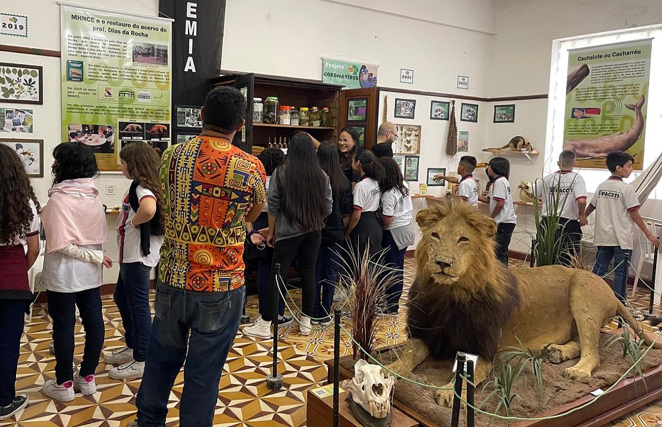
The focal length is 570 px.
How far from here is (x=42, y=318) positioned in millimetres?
4940

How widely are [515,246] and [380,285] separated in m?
5.96

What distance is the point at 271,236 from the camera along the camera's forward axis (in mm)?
4549

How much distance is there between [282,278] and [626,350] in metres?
2.39

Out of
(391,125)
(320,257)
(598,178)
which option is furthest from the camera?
(598,178)

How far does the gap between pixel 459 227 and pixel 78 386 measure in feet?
8.26

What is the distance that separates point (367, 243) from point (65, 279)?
2612 millimetres

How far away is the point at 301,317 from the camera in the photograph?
5.08 m

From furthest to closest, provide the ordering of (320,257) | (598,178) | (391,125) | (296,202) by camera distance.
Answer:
(598,178) → (391,125) → (320,257) → (296,202)

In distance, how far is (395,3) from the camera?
761 cm

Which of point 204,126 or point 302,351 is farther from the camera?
point 302,351

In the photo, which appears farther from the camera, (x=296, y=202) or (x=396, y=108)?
(x=396, y=108)

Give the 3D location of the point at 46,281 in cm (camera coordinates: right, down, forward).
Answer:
(-161, 39, 319)

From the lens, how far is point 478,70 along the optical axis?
873 cm

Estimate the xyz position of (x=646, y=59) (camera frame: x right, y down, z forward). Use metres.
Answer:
(3.94, -1.92, 7.21)

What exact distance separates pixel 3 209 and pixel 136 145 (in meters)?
0.83

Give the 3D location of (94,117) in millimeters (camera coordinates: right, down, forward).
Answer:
(-2302, -931, 5511)

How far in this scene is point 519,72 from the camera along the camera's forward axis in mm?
8459

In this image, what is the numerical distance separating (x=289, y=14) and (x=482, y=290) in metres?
4.79

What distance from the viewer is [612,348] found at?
3.68m

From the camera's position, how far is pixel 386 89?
25.3 ft

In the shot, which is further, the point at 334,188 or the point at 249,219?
the point at 334,188

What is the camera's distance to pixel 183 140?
19.8ft
